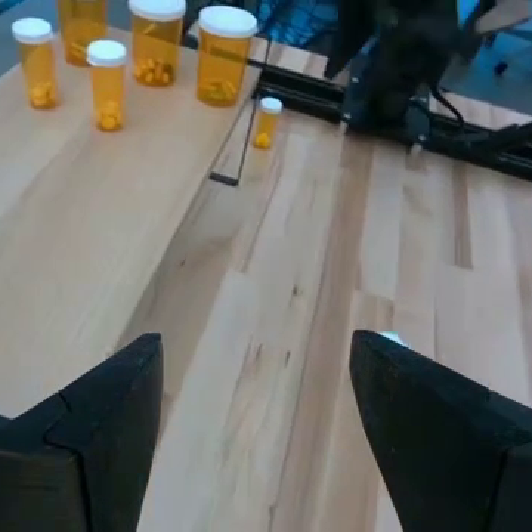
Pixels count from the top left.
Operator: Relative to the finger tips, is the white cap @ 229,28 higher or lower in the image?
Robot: Higher.
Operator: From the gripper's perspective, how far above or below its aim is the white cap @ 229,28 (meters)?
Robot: up 0.105
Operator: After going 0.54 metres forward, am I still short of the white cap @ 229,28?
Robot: No.
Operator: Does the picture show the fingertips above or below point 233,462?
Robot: Above.
